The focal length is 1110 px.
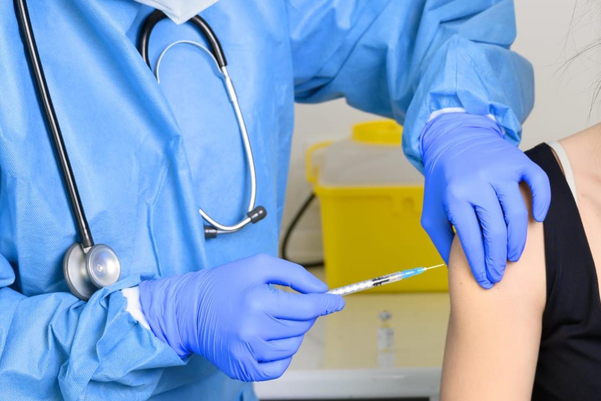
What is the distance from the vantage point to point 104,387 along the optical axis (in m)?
1.02

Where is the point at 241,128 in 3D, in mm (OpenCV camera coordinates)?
(-62, -76, 1168)

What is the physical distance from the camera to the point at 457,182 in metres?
1.07

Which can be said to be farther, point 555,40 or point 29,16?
point 555,40

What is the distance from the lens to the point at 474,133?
1149 millimetres

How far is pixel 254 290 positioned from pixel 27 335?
0.68ft

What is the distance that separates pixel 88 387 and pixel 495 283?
411 millimetres

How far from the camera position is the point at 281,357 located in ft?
3.48

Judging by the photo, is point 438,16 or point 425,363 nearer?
point 438,16

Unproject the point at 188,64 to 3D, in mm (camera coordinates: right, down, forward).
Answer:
(-117, -142, 1162)

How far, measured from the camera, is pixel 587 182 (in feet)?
3.92

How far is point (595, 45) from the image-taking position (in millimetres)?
1751

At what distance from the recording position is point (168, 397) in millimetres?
1176

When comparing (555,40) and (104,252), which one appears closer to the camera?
(104,252)

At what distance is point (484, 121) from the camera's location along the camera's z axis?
119cm

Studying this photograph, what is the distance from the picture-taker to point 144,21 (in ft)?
3.73

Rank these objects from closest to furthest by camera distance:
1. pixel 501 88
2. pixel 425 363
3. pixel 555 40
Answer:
pixel 501 88
pixel 425 363
pixel 555 40

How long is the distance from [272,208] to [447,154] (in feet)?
0.79

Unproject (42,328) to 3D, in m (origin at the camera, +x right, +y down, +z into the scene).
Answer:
(-0.23, 0.11, 1.02)

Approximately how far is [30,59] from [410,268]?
931 millimetres

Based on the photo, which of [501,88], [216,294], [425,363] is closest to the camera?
[216,294]

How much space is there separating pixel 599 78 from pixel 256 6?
0.94 metres

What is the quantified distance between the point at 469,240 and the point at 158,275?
0.31 metres
